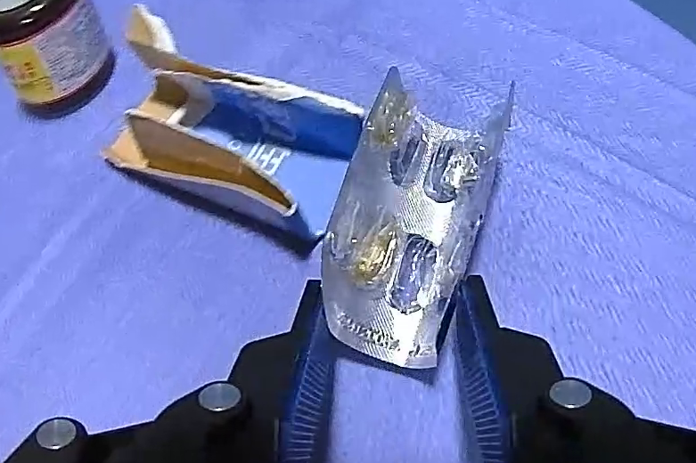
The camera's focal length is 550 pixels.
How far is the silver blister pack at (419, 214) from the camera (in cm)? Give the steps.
True size: about 3.6 cm
Edges: (340, 189), (477, 233)
Size in pixels = sqrt((477 - 340)^2 + (233 - 189)^2) = 144 px
Distance from the camera = focal length * true size / size in pixels = 550 * 3.6 / 144 = 13.8 cm
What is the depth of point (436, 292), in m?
0.125
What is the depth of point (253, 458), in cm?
6.5
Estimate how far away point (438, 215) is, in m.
0.136
